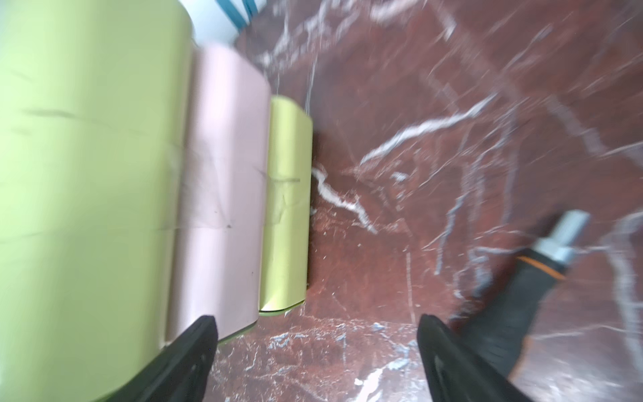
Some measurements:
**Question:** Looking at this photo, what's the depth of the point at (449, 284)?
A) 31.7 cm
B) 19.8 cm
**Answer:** B) 19.8 cm

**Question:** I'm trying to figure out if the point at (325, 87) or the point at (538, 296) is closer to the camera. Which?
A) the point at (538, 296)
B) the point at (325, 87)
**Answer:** A) the point at (538, 296)

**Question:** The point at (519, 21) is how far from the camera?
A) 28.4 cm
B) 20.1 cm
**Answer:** B) 20.1 cm

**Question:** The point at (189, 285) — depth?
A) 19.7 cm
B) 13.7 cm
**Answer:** B) 13.7 cm

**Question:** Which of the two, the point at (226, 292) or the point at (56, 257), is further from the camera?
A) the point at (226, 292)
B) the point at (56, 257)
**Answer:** A) the point at (226, 292)

